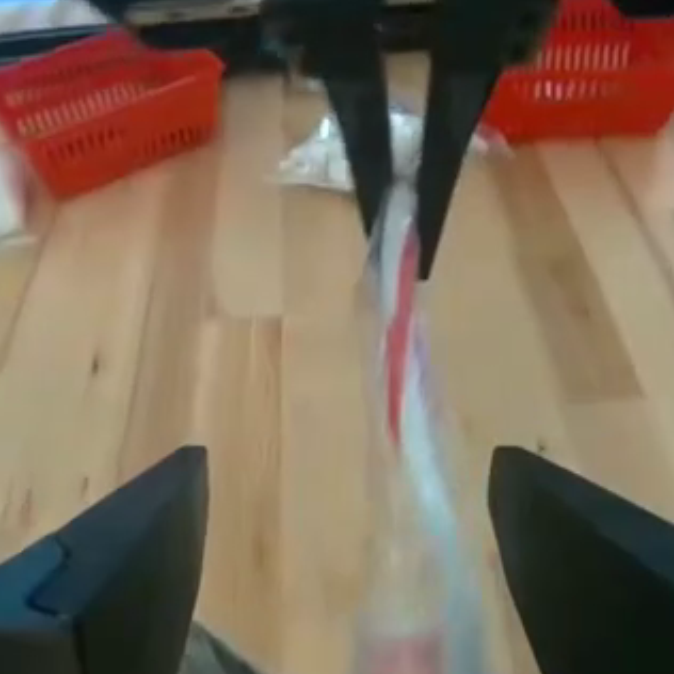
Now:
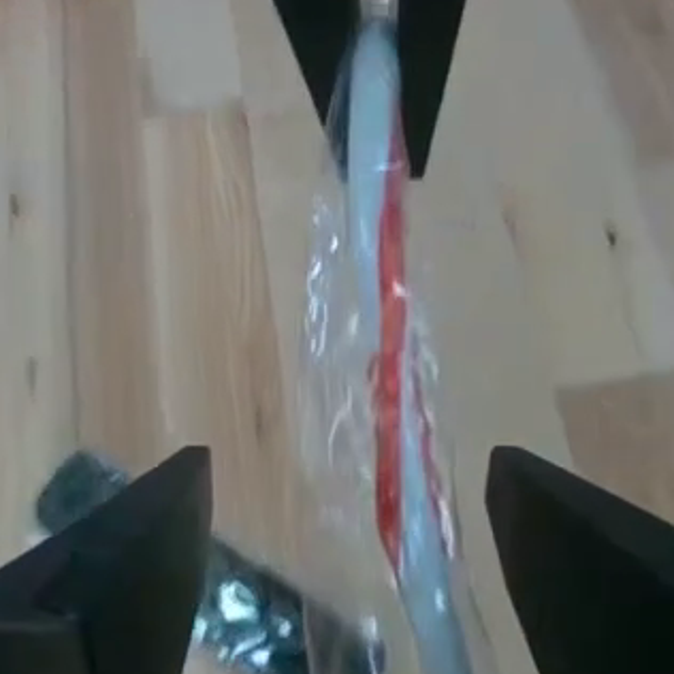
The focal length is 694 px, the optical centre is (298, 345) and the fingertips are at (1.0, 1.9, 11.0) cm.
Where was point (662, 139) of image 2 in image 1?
[583, 386]
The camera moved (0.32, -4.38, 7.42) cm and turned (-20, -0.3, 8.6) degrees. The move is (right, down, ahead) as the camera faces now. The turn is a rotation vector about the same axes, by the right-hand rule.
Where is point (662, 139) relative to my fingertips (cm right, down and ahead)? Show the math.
Same point in image 1: (583, 386)
Lens distortion: small
With the camera's turn undone = (583, 386) rotated by (20, 0.3, -8.6) degrees = (587, 91)
Shift in x = 587 - 662 = -75 px
Pixels from centre = 587 - 298 = 289 px
Depth = (focal length · move right - pixels from centre · move ahead) / shift = (694 · 0.32 - 289 · 7.42) / (-75) = (222.08 - 2144.38) / (-75) = -1922.3 / (-75) = 25.6 cm
Right of the camera ≈ 13.6 cm
Down from the camera ≈ -7.7 cm
Offset = (right, down, depth) - fingertips = (13.6, -7.7, 25.6) - (1.0, 1.9, 11.0) = (12.6, -9.6, 14.6) cm
If I closed now, would that point be between the fingertips? no
